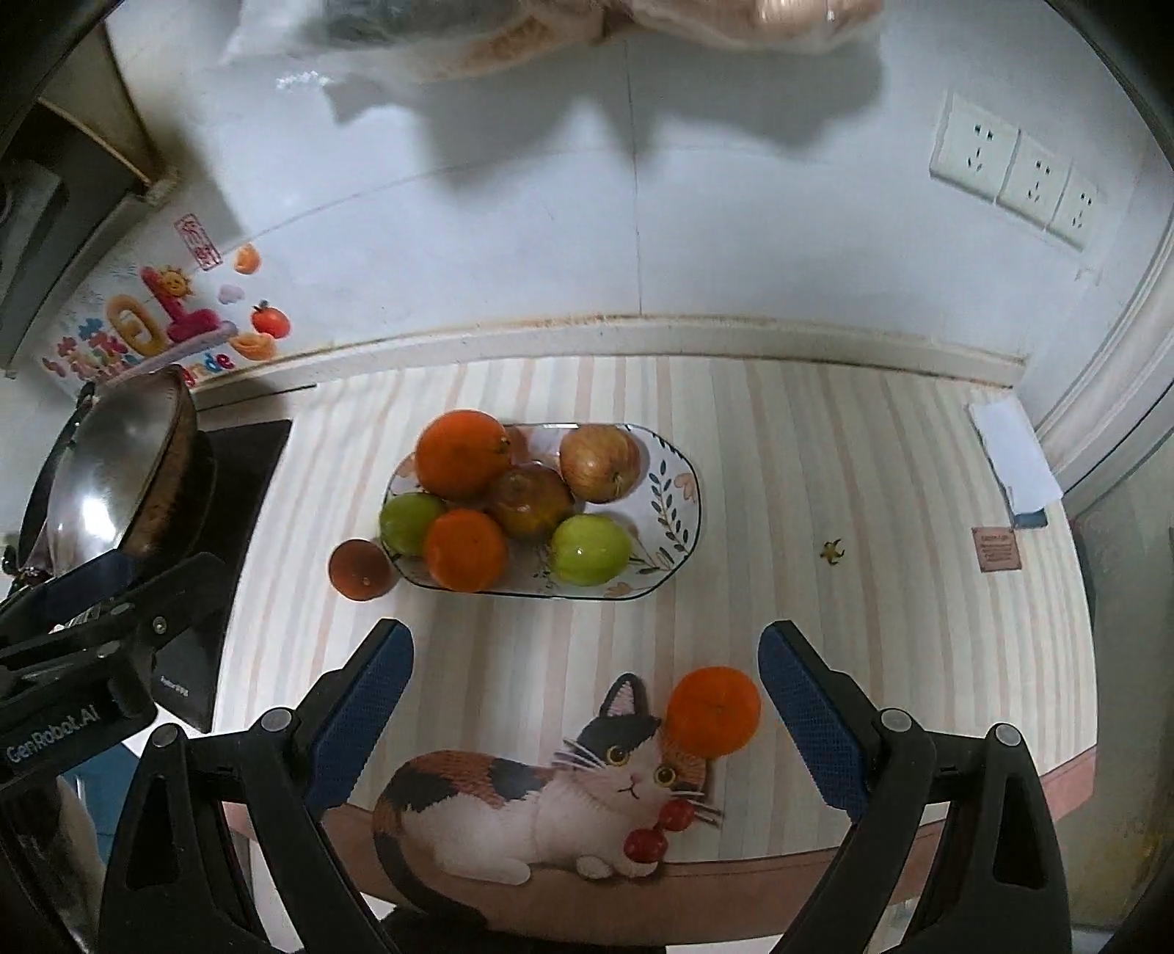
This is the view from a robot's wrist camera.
Query: i want the orange at pixel x=715, y=707 where the floral plate at pixel x=662, y=508 is. how far left/right, up/down and forward/back in camera terms?
Result: 2.0 centimetres to the left, 12.7 centimetres up, 11.2 centimetres forward
Query: Is the green fruit at pixel x=588, y=544 thinner than 12 centimetres in width? True or false?
Result: true
Query: quick one: in the image, would the green fruit at pixel x=588, y=544 go down or up to get to the orange at pixel x=715, y=707?
Result: down
